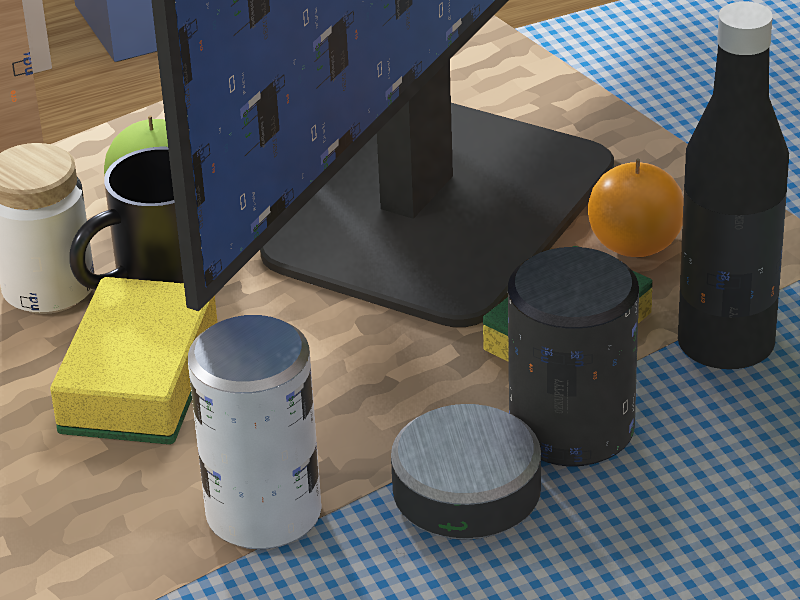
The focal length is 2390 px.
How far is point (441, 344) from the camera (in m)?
1.48
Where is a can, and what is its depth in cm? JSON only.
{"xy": [574, 353], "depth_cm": 133.2}
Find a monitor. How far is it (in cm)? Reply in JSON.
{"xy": [312, 110], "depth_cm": 138.5}
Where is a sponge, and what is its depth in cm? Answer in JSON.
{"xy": [130, 363], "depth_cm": 142.2}
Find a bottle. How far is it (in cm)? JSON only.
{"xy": [734, 204], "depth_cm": 138.0}
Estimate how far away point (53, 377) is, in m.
1.47
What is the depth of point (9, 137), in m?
2.69
